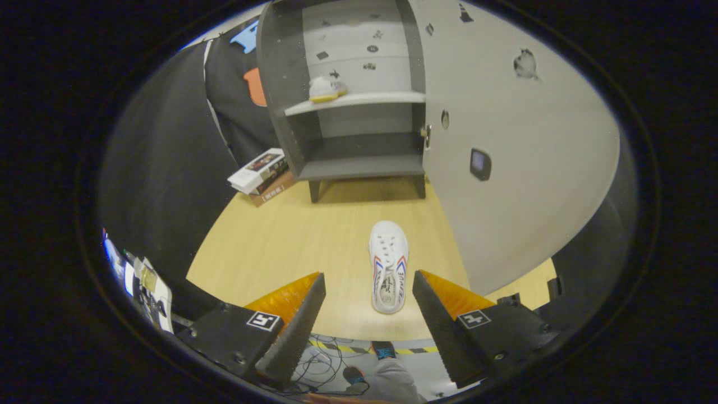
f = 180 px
- How much is the distance from point (334, 222) to the white shoe at pixel (388, 266) (cm)? Number only.
= 23.7
- Which is at less depth: the white shoe at pixel (388, 266) or the wooden floor board at pixel (280, 241)?
= white shoe
- Can you tell how far point (406, 122) is from the camera (cm)? Number only.
= 59.2
- Tell me how far into the scene the grey shoe cabinet at pixel (359, 163) sits, measured from the camera. Answer in cm. Number only.
= 49.3
- what is distance between the grey shoe cabinet at pixel (359, 163) and the wooden floor board at pixel (280, 241)
Answer in cm. Number only.
= 33.5
- Please tell me the depth of point (349, 82) as seen from the camera. Answer in cm. Number only.
= 46.4
